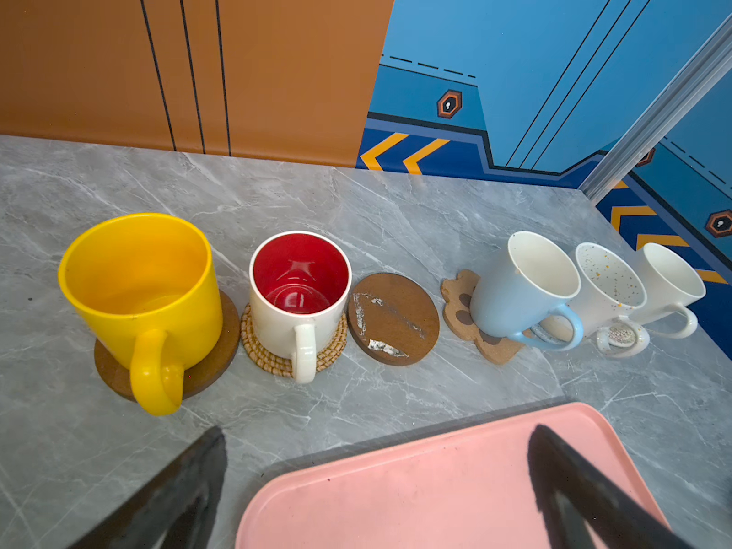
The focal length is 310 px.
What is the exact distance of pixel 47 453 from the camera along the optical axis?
227 millimetres

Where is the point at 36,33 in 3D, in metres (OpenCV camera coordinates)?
(-0.349, -0.241, 0.338)

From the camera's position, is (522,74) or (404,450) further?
(522,74)

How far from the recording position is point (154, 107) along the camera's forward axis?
41.4 centimetres

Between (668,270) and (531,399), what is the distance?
0.27m

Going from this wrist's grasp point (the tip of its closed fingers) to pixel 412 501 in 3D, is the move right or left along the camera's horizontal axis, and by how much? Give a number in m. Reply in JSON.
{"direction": "right", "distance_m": 0.036}

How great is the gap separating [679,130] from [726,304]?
321 mm

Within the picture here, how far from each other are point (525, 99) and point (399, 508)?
59.5 centimetres

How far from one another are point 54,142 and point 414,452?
53.2 cm

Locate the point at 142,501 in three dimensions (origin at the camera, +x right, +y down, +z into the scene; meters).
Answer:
(-0.047, 0.045, 0.069)

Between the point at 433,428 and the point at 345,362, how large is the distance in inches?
4.13

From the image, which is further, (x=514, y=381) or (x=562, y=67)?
(x=562, y=67)

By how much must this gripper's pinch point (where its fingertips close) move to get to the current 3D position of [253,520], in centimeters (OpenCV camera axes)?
(-8.3, 11.6, 13.3)

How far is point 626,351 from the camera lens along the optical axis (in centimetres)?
32.2

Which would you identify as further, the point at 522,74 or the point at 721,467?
the point at 522,74

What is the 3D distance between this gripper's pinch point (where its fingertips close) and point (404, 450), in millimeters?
205

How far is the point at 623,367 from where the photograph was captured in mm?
409

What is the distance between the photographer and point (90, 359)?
0.27m

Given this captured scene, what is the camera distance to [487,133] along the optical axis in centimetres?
56.0

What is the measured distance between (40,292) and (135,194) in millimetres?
137

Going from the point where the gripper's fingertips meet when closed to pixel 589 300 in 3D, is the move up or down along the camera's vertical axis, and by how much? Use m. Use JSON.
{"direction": "up", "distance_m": 0.022}

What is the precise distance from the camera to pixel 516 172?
0.65 m

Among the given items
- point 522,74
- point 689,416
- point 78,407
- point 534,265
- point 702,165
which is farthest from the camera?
point 702,165

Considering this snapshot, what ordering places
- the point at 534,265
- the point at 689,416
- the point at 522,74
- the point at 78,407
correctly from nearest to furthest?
the point at 78,407 → the point at 534,265 → the point at 689,416 → the point at 522,74

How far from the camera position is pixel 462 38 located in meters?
0.43

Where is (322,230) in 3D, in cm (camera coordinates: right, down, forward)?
(-5.8, -5.5, 41.6)

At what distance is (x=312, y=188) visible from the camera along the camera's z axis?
1.511 ft
